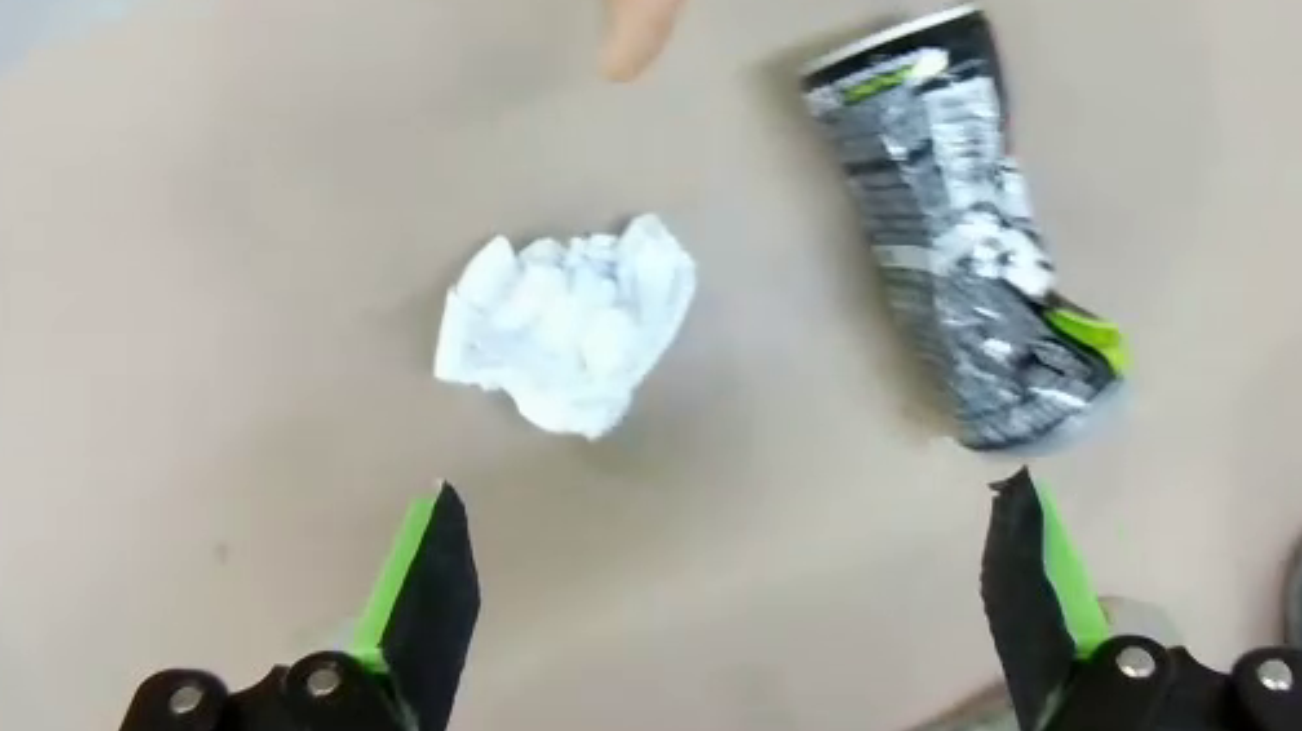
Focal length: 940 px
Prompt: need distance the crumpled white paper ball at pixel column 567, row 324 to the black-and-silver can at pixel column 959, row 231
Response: Straight line: 9.7 centimetres.

